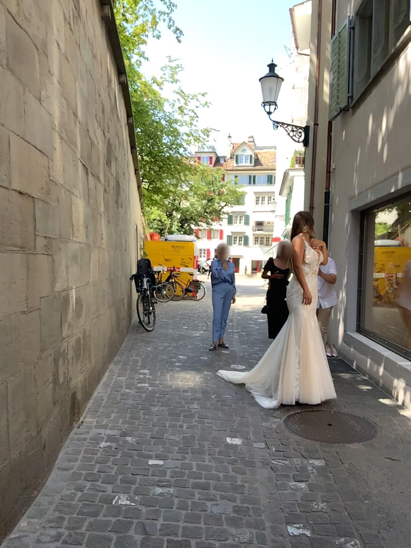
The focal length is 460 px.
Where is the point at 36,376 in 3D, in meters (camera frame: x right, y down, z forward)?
(-0.92, 0.57, 2.50)

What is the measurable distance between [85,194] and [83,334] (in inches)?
46.9

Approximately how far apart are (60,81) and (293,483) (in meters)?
2.97

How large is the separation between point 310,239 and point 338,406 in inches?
60.0

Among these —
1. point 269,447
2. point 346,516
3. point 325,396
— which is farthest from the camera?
point 325,396

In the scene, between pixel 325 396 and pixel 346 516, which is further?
pixel 325 396

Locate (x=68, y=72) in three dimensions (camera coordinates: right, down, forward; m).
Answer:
(-1.01, -1.46, 3.37)

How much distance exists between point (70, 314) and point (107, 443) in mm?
936

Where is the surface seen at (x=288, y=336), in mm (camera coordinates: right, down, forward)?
(791, 610, 4402)

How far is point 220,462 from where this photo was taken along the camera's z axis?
2.94 m

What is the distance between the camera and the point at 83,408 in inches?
144

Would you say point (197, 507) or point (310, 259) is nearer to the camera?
point (197, 507)

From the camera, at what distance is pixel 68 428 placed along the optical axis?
3221 millimetres

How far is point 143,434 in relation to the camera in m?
3.30

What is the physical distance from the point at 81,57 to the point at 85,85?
23cm

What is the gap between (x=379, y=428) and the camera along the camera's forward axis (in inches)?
141

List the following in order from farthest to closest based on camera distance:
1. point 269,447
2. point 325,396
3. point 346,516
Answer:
point 325,396
point 269,447
point 346,516

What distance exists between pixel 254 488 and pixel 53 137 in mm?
2432

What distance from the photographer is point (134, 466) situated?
2.79m

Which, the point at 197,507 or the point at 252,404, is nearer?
the point at 197,507

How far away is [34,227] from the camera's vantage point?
249 centimetres

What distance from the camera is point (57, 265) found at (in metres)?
2.97

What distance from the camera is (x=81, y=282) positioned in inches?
147
